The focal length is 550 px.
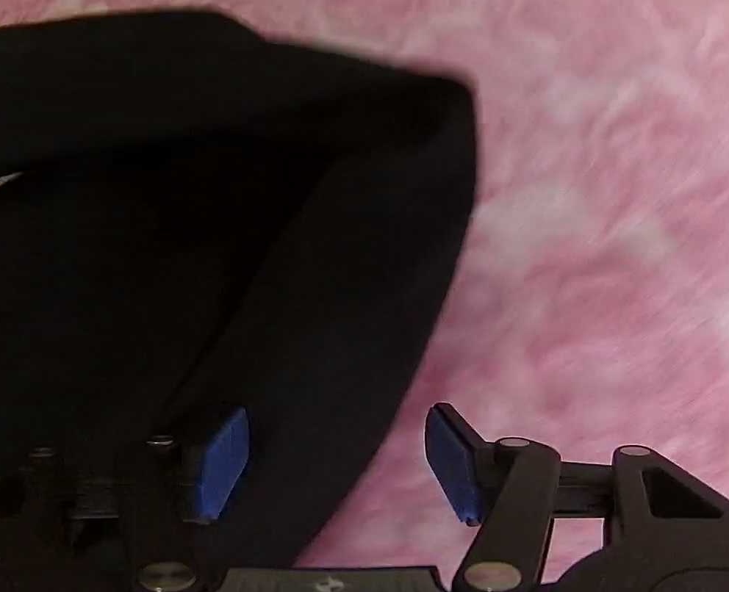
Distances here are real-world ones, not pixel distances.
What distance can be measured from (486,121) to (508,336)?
4.74 inches

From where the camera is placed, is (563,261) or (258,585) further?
(563,261)

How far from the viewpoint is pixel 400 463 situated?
0.200 m

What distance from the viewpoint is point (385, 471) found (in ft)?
0.650

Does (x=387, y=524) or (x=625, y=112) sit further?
(x=625, y=112)

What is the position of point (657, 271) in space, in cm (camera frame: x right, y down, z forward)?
(13.1, -1.1, 22.1)

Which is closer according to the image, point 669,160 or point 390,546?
point 390,546

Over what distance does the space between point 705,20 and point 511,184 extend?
231 millimetres

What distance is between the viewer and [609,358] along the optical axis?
207mm

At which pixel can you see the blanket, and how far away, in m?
[667, 125], 0.259 m

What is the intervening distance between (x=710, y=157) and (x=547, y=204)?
0.105 meters

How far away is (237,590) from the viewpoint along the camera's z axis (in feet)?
0.180

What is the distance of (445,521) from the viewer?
18.9cm

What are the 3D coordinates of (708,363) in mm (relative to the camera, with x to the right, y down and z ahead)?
(146, 28, 199)

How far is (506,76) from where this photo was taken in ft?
0.943

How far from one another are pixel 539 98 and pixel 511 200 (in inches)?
2.96

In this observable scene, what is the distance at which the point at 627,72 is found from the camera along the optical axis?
11.02 inches

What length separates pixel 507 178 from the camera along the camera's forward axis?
0.255 m
